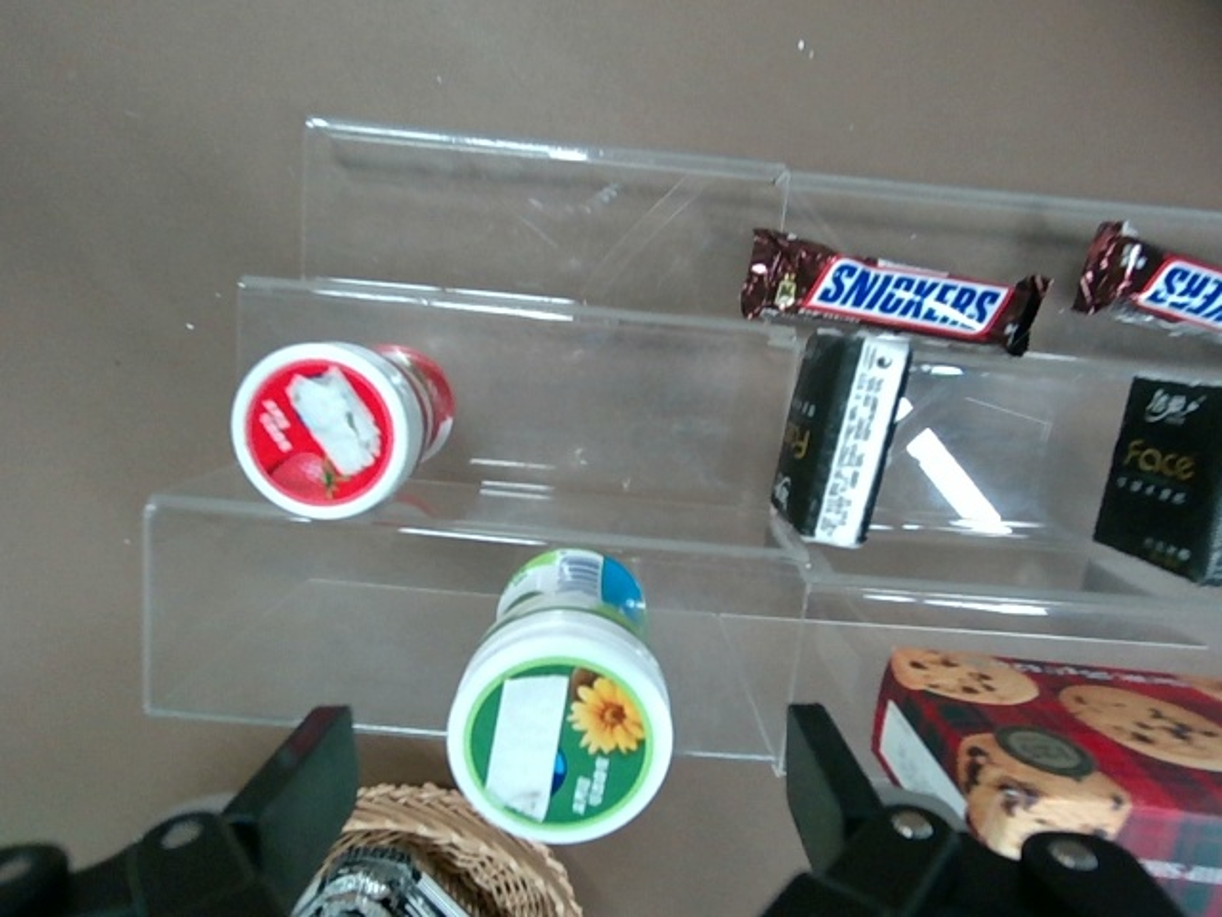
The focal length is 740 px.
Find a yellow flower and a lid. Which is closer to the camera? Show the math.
Yellow flower: at (604, 715), depth ~ 17.7 cm
Lid: at (325, 421), depth ~ 22.3 cm
Comparison: 17.7 < 22.3
Closer to the camera: yellow flower
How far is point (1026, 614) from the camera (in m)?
0.26
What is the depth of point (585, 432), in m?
0.40
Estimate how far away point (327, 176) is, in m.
0.37
